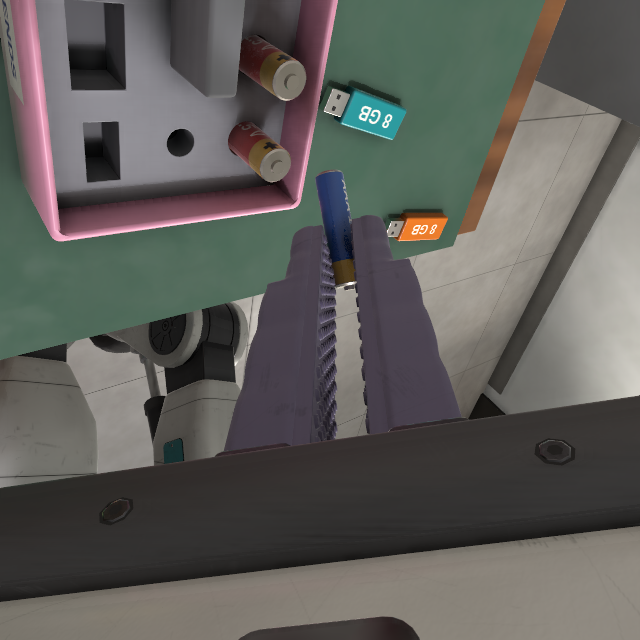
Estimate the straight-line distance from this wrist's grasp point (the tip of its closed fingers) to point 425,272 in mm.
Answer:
1726

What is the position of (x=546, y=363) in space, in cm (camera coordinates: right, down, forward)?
(102.7, 19.7, 253.5)

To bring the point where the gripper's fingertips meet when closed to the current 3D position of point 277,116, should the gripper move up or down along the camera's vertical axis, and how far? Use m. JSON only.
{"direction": "up", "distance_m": 0.064}

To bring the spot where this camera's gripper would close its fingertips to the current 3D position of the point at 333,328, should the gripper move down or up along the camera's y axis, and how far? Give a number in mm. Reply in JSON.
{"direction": "down", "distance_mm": 28}

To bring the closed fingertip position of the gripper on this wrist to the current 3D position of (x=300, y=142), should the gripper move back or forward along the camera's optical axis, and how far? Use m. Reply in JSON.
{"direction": "forward", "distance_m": 0.035}

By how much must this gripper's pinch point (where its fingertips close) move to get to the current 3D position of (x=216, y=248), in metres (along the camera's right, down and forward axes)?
(-0.065, -0.014, 0.100)

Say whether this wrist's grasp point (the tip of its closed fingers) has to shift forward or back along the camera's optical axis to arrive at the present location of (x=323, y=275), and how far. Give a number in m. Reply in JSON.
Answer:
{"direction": "back", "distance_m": 0.041}

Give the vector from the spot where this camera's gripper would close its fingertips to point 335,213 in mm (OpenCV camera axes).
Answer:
(-3, -14, -2)

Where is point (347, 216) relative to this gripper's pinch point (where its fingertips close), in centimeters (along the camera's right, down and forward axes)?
(0.2, -1.3, -0.1)

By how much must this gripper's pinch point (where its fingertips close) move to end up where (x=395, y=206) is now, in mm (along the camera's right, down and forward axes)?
(42, -50, 164)

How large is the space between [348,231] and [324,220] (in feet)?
0.033

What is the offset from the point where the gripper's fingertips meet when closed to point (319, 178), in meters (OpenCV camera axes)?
(-0.009, -0.027, 0.000)

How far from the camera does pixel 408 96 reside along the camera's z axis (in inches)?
12.50

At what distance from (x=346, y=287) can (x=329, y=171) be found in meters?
0.043

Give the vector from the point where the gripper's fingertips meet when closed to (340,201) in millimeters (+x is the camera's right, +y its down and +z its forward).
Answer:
(-1, -18, -1)

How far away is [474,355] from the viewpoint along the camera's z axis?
2548 millimetres

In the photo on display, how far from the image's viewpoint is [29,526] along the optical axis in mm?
78

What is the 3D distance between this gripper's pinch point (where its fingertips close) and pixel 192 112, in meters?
0.083

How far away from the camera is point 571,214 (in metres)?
2.235
